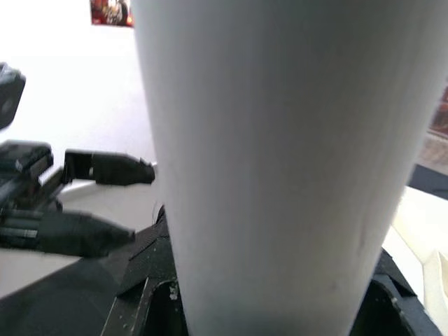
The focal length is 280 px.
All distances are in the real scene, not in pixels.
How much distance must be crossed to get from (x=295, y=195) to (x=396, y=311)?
40 mm

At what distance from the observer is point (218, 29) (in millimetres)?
40

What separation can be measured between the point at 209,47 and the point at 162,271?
0.048 m

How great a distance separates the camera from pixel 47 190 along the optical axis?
0.185 metres

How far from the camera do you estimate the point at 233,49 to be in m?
0.040

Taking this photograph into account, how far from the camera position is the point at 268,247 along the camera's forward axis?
2.06 inches

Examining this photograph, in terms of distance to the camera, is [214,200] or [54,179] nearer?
[214,200]

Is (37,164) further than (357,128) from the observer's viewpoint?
Yes

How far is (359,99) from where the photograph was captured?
0.134 ft

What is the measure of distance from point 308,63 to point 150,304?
0.178 ft

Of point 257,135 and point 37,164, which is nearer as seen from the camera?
point 257,135

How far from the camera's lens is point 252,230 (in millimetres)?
52

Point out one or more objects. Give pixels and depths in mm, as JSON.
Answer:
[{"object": "leg", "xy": [280, 161], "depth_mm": 45}]

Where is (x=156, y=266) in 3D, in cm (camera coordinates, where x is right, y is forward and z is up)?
(-1.6, 6.5, -2.3)

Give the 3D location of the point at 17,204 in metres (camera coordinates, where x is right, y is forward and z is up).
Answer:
(-0.116, 0.156, -0.022)

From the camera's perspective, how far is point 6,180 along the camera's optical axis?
0.155 meters

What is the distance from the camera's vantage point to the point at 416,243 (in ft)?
1.143

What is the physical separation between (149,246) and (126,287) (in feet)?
0.038
